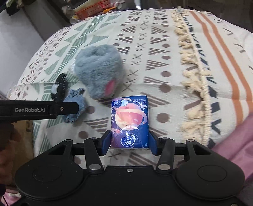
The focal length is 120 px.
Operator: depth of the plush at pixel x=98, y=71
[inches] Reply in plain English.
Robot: In this image, the depth of the plush at pixel x=98, y=71 is roughly 5.9 in.
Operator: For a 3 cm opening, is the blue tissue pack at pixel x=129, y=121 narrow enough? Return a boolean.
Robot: False
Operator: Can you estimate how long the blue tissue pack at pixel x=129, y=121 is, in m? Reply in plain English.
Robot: Physically, the blue tissue pack at pixel x=129, y=121 is about 0.061 m in length.
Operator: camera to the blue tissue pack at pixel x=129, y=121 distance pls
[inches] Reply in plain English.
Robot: The distance from the camera to the blue tissue pack at pixel x=129, y=121 is 5.2 in.
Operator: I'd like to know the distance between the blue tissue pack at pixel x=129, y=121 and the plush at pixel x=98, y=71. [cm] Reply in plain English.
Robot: Measured in 3D, the distance from the blue tissue pack at pixel x=129, y=121 to the plush at pixel x=98, y=71 is 7.8 cm.
